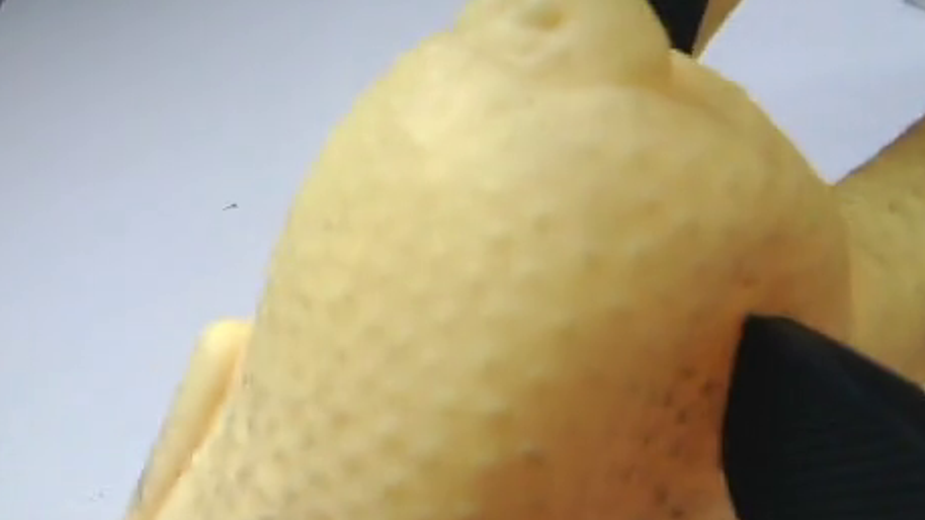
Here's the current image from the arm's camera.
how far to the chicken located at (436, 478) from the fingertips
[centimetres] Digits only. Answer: 3.0
